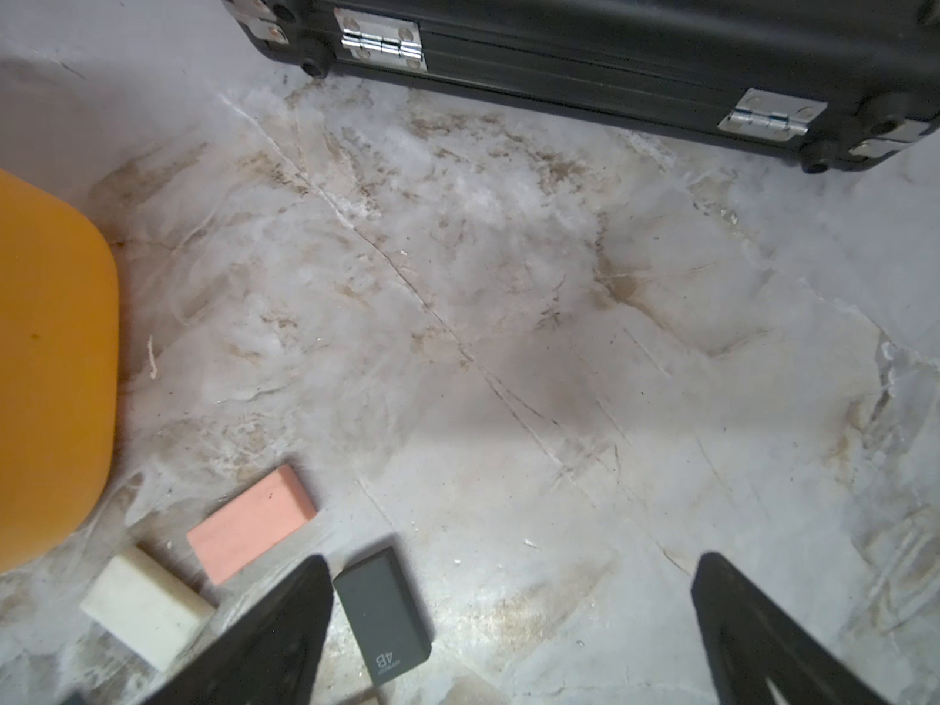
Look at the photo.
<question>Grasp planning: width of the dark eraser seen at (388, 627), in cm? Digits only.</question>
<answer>3</answer>
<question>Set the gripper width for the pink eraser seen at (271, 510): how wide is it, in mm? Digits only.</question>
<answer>24</answer>
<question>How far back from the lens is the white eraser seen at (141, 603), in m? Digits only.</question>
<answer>0.16</answer>
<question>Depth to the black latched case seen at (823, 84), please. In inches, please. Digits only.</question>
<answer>6</answer>
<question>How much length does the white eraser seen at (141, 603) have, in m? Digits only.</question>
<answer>0.05</answer>
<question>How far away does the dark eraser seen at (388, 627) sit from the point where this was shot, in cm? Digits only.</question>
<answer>16</answer>
